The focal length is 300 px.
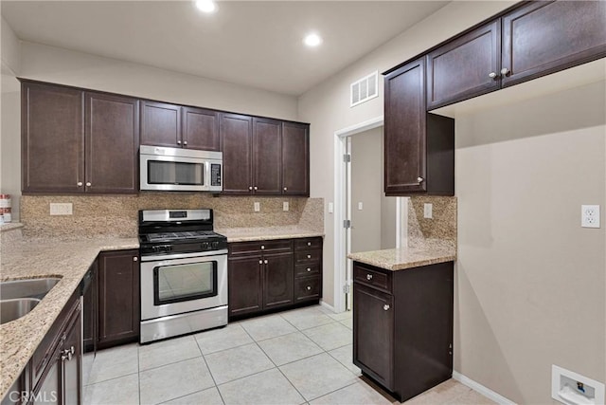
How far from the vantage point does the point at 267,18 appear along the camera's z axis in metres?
2.54

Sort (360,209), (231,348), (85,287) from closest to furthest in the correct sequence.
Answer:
(85,287), (231,348), (360,209)

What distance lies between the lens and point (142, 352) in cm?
273

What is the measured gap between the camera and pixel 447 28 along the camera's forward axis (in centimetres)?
235

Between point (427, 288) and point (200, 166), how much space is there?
8.57 ft

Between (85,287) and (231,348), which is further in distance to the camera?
(231,348)

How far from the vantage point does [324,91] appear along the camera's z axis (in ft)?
12.8

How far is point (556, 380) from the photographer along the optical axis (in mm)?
1763

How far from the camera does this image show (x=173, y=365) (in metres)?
2.50

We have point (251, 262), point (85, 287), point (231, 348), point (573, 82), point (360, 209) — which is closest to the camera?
point (573, 82)

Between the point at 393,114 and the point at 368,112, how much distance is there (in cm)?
76

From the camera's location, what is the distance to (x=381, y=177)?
198 inches

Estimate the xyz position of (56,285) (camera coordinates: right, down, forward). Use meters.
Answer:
(-1.27, 0.43, 1.55)

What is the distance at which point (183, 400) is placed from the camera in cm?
206

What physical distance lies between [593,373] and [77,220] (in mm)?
4241

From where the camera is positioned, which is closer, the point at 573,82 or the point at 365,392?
the point at 573,82

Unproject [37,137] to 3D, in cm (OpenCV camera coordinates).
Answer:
(-242, -60, 273)

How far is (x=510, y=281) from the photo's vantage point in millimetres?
2002

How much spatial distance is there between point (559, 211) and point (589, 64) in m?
0.80

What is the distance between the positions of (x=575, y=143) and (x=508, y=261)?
0.81 meters

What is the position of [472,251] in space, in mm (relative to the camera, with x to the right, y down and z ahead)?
(1260, 367, 2230)

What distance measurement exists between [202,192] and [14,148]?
1.69m

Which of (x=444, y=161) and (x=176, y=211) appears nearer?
(x=444, y=161)
